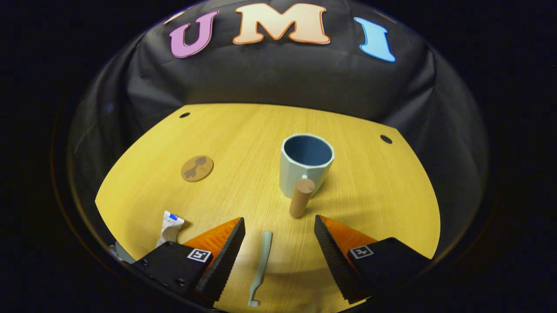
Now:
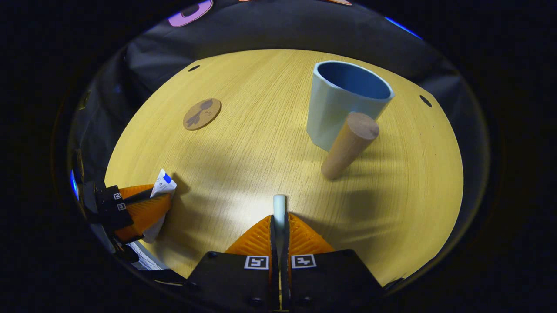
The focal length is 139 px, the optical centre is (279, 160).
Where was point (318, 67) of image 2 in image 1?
[285, 143]
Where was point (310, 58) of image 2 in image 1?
[284, 118]
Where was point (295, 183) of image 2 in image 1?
[273, 222]
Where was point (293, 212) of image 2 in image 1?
[272, 242]
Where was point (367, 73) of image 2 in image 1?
[319, 142]
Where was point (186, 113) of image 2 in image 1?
[183, 165]
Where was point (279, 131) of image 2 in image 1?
[259, 187]
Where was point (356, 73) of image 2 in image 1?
[310, 144]
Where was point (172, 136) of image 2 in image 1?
[171, 182]
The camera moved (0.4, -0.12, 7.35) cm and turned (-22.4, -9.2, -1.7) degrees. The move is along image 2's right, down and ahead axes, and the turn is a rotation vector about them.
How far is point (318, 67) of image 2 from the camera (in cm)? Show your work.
Same point in image 1: (285, 143)
Lens distortion: too large to triangulate
Depth ≈ 9.8 cm
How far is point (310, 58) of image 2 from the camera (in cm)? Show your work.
Same point in image 1: (284, 118)
Lens distortion: too large to triangulate
Depth ≈ 28.3 cm
